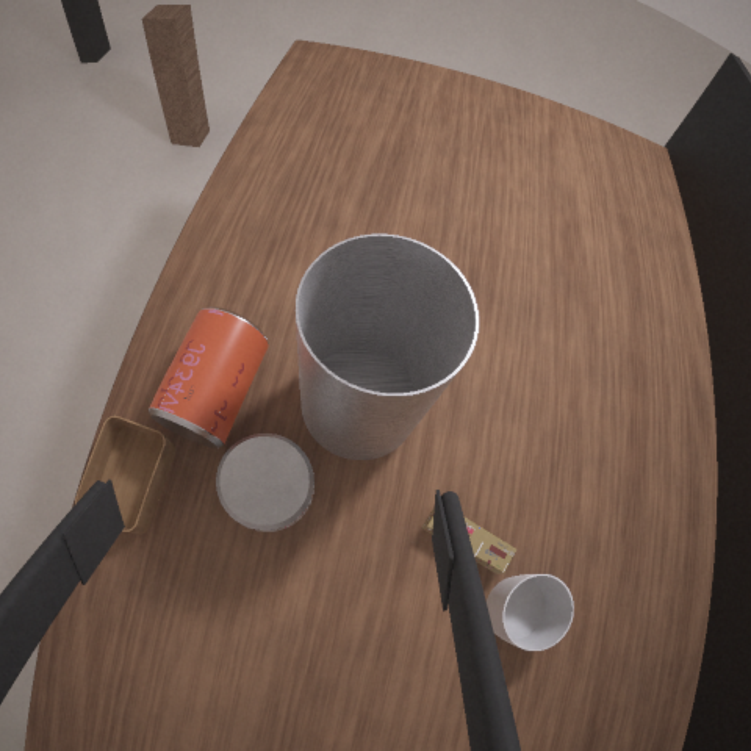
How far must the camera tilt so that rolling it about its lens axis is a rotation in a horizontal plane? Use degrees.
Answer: 23
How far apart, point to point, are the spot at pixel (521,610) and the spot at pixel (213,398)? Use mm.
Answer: 342
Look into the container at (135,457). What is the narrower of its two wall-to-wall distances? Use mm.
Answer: 62
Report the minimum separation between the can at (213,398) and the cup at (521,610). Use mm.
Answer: 275
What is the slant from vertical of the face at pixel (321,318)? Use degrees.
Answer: 0
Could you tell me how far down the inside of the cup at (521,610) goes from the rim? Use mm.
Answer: 49
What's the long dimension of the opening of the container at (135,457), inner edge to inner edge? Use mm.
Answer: 92
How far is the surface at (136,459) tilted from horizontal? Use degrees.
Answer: 0
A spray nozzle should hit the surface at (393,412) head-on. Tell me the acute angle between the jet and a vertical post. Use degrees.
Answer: 90
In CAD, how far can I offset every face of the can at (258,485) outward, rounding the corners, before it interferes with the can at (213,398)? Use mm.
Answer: 6
